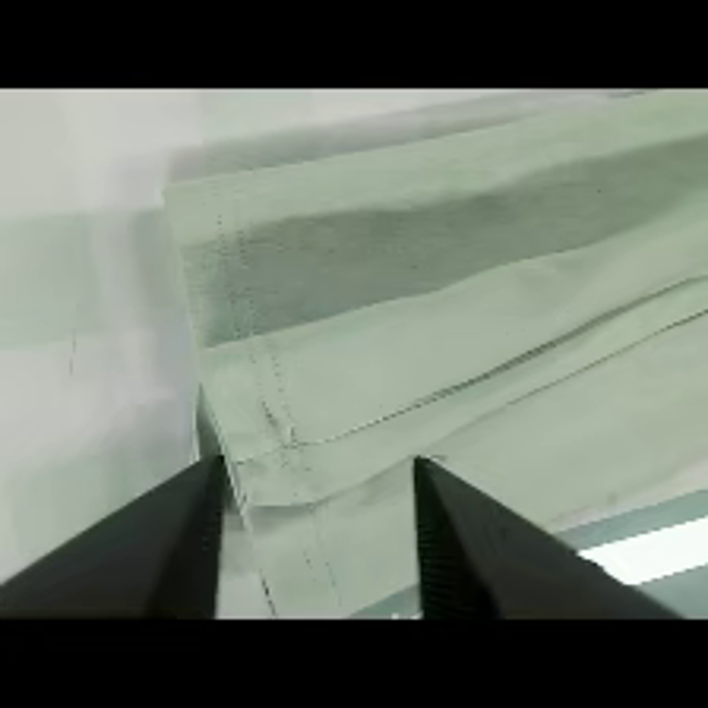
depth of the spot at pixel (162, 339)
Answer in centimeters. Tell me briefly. Relative to the camera, the spot at pixel (162, 339) sits at a depth of 24.7 centimeters.
